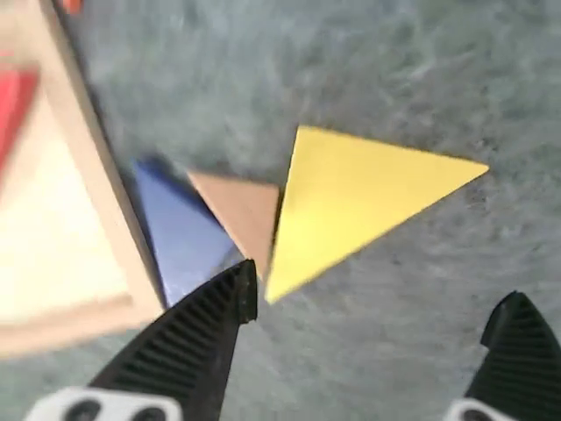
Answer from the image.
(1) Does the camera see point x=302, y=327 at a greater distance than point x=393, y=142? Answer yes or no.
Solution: Yes
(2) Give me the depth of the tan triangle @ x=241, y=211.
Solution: I'd say 15.2 centimeters.
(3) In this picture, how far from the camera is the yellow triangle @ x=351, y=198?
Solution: About 14.9 centimeters.
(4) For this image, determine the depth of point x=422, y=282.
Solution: 16.6 centimeters from the camera.
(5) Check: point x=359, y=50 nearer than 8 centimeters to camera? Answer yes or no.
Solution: No
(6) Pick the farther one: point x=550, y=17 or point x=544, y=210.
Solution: Point x=544, y=210 is more distant.
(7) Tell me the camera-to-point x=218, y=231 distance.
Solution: That's 15.7 centimeters.
